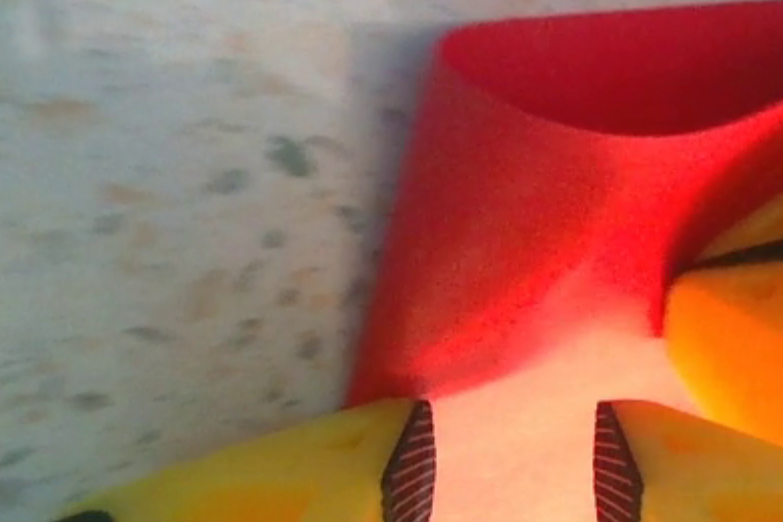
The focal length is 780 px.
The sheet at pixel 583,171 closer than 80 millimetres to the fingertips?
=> Yes
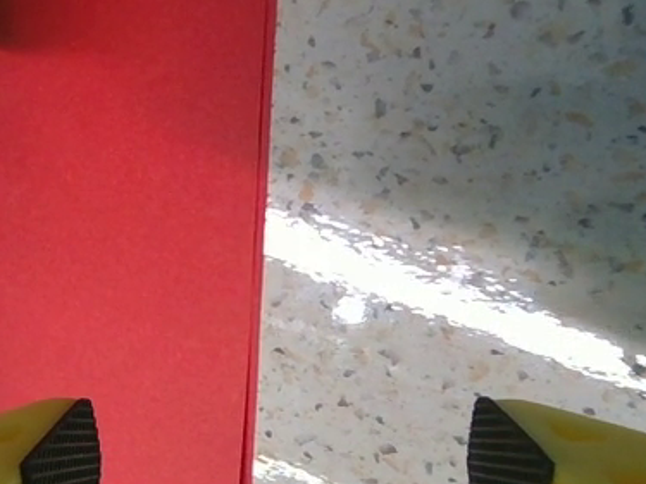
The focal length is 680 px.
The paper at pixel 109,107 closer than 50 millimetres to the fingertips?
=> No
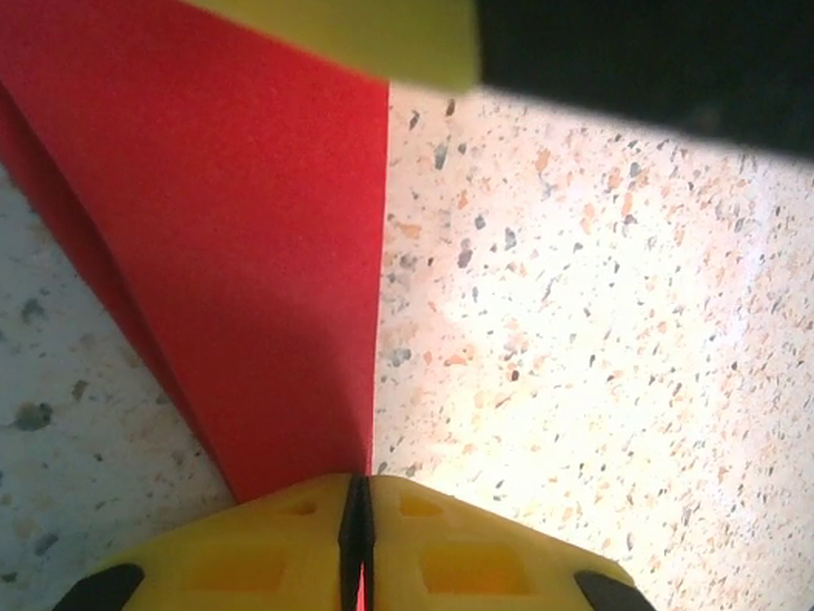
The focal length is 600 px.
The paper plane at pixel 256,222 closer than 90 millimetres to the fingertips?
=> Yes
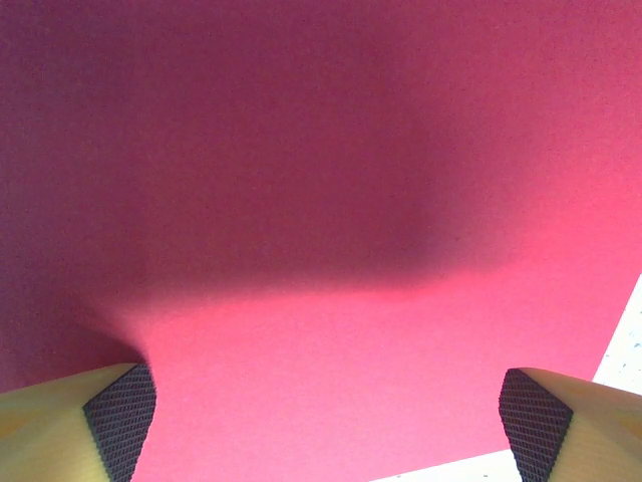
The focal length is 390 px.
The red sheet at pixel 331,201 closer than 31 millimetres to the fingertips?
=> No
